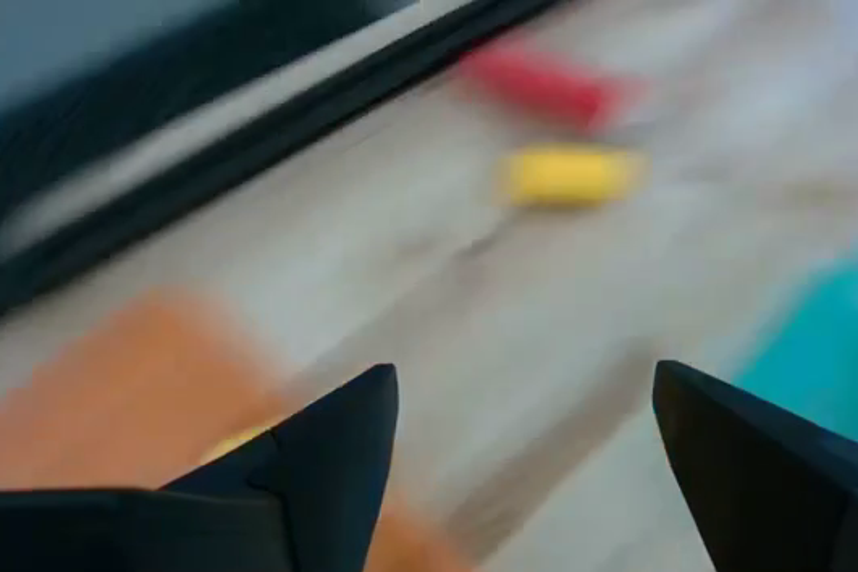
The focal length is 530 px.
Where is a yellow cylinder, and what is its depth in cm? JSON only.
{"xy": [559, 175], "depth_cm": 29.1}
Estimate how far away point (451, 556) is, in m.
0.256
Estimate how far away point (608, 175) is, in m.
0.298
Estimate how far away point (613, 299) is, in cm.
31.1
